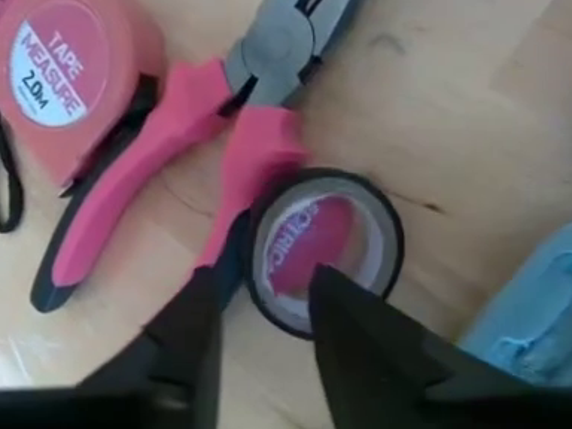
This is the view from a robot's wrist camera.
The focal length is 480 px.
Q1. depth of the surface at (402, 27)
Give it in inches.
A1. 4.9 inches, roughly.

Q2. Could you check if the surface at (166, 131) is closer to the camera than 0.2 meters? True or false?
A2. true

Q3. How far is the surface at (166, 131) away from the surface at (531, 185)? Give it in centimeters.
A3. Roughly 9.3 centimeters.

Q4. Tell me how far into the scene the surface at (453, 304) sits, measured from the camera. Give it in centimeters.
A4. I'd estimate 12.6 centimeters.

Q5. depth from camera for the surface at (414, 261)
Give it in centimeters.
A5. I'd say 12.8 centimeters.

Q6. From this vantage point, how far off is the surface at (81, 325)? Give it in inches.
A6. Roughly 6.1 inches.

